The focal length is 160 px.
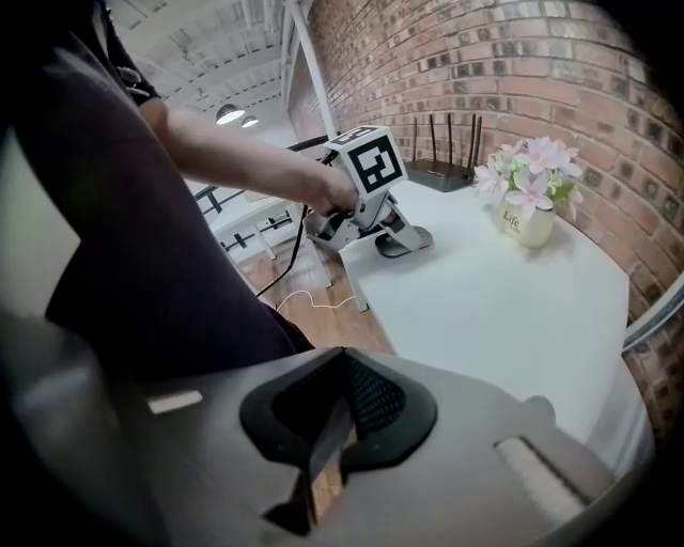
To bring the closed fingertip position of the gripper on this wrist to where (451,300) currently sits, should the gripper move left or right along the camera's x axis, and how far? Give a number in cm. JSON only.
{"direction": "right", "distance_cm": 14.9}

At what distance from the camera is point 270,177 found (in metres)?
0.176

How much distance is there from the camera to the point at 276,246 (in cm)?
192.1

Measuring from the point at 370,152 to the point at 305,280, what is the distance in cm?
130.7

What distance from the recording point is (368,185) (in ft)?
0.541

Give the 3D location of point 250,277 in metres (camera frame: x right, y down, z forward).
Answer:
(-1.046, 0.094, 1.617)

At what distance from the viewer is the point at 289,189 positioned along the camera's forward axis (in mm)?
188

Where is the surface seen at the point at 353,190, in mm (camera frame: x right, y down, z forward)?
(8, -93, 182)

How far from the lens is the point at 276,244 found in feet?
6.391

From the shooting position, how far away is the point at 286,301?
1255 millimetres

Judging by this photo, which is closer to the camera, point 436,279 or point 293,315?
point 436,279

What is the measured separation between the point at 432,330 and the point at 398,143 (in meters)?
1.033

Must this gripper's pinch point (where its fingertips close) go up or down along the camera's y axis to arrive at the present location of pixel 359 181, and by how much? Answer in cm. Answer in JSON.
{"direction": "up", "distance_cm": 14.7}

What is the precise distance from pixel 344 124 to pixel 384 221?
5.455 ft

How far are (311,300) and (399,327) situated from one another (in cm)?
108.2

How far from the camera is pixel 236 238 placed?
1799mm

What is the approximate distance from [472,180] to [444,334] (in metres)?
0.490

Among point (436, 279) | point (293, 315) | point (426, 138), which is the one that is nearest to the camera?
point (436, 279)

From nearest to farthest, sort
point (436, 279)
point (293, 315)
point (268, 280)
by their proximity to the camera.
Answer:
point (436, 279) < point (293, 315) < point (268, 280)

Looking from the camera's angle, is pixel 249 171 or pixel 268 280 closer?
pixel 249 171

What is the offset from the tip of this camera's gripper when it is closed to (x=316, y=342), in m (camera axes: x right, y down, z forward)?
(-0.179, 0.415, 0.857)

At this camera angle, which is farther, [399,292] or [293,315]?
[293,315]

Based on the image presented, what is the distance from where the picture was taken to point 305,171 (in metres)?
0.177

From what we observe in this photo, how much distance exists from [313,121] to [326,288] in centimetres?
238.3

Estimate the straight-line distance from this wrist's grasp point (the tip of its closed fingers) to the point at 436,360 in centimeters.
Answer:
12.5

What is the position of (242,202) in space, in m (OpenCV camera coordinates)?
(-0.713, -0.454, 0.949)

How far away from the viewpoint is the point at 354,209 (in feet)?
0.669
